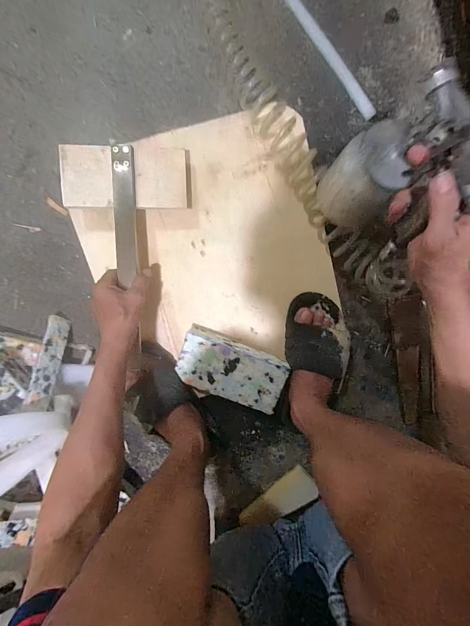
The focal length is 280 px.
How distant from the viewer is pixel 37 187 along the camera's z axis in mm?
488

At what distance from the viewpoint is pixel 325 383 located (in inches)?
19.00

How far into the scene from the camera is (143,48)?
46.5 cm

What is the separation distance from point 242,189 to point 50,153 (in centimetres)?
33.4

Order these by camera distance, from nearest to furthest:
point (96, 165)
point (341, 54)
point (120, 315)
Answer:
1. point (120, 315)
2. point (96, 165)
3. point (341, 54)

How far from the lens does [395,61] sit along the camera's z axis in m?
0.487

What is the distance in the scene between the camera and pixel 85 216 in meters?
0.486

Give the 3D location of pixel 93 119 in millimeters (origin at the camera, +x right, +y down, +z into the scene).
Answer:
(-238, -325, 479)

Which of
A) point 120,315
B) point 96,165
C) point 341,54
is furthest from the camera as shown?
point 341,54

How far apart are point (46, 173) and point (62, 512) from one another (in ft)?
1.664

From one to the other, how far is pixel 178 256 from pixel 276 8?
0.430 meters

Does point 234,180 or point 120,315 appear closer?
point 120,315

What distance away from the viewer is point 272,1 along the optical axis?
1.507 ft

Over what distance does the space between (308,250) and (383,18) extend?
40.1cm

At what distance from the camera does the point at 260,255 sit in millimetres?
518

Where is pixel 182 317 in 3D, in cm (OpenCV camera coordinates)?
(-9.7, 0.8, 52.7)

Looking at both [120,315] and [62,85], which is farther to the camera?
[62,85]

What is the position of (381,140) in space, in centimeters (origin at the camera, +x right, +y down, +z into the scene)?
(17.2, -20.2, 33.4)

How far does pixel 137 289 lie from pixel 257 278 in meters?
0.215

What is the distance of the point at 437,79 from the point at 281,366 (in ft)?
1.312

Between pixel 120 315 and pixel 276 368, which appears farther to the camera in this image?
pixel 276 368

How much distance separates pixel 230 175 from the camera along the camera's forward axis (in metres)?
0.488

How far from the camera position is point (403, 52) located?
1.594 feet
